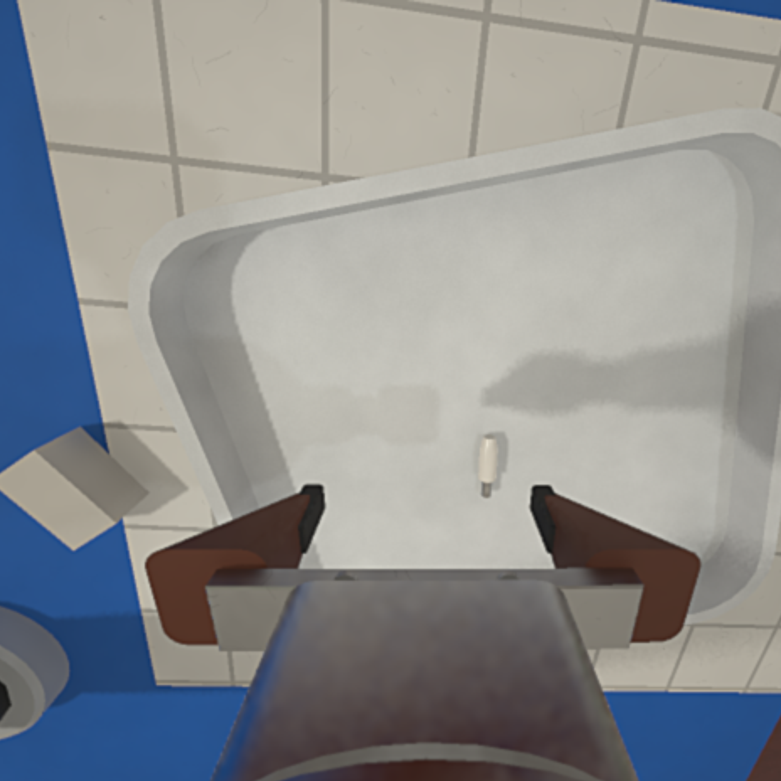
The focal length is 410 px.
1. Find the left/right offset of the block at column 71, row 487 relative to the tips of the gripper. Answer in mm. Tell me briefly.
Roughly 159 mm to the left.
2. how far forward along the approach axis is the plug relative to the finger tips
Answer in mm. Tell me briefly.
64 mm ahead.
3. Please estimate how far the tray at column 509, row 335 lies ahead of the gripper tips along its pointing axis. Answer in mm. Tell me briefly.
74 mm more.
4. tcp to the block at column 71, row 487 along the approach axis, how far
Answer in mm. Answer in a sentence.
It's 45 mm.
5. Along the gripper's pointing direction, would the point at column 756, row 709 lie beyond a 60 mm advance? Return a boolean.
true
6. From the gripper's perspective, how far above or below its aim is the tray? Answer in mm. Answer in a sentence.
I'd say 39 mm up.
7. Looking at the image, is the plug situated on the gripper's left or right? Answer in a sentence.
Pretty sure it's right.
8. For a straight-on approach to the point at column 515, row 212, what lateral and vertical repositioning does the gripper need first? Answer in mm. Tell me briefly.
Just 38 mm to the right and 92 mm up.
